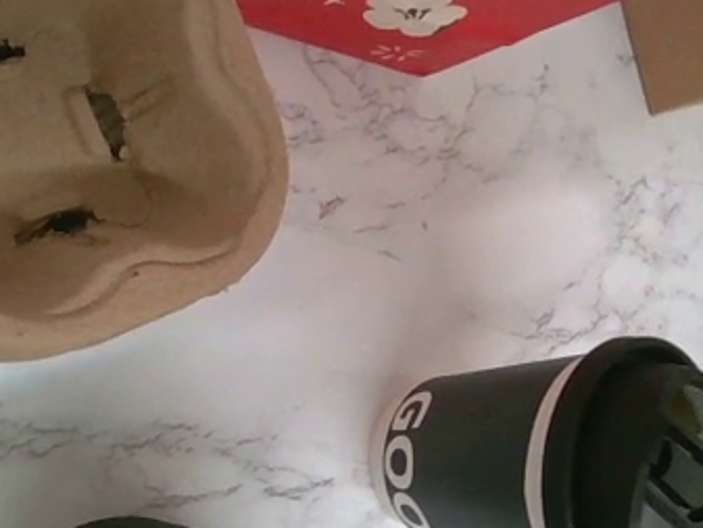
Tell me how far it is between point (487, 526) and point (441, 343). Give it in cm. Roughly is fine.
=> 10 cm
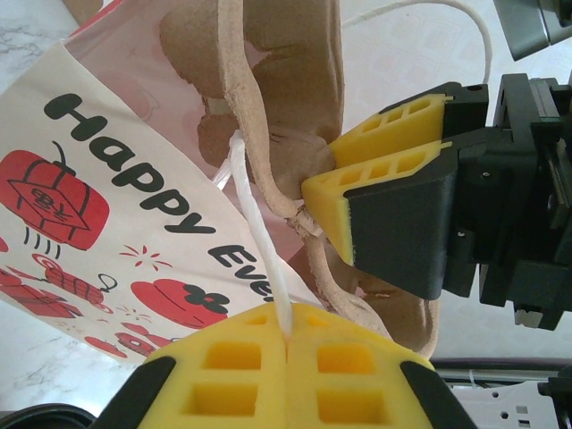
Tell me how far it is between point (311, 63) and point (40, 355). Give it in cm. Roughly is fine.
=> 31 cm
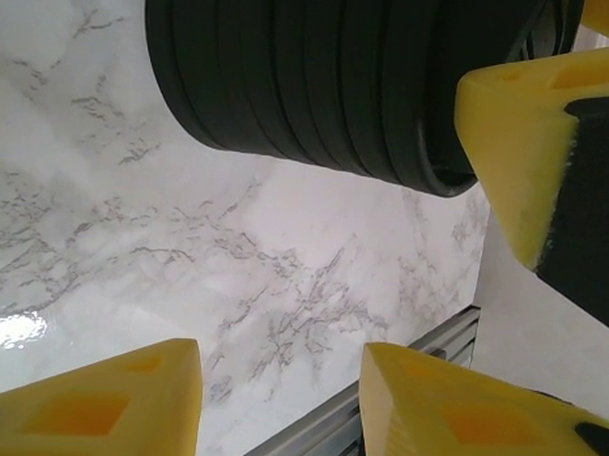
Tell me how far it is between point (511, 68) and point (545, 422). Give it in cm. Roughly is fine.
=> 7 cm
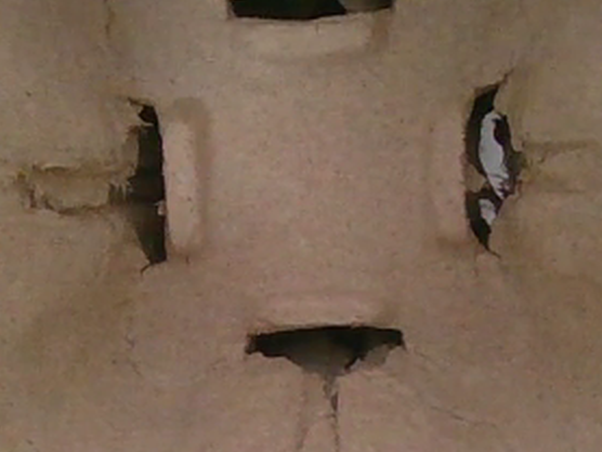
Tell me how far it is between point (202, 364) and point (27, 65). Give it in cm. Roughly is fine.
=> 4 cm
